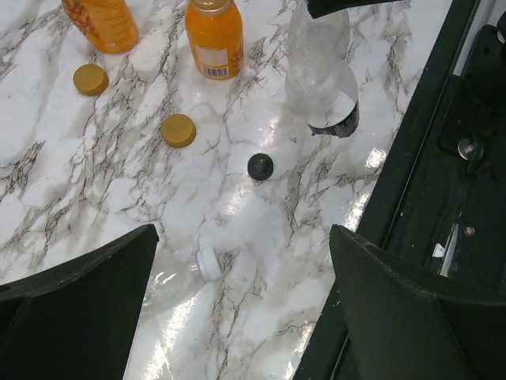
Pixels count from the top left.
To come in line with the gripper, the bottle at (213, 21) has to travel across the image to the right.
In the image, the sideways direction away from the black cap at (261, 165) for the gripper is left.
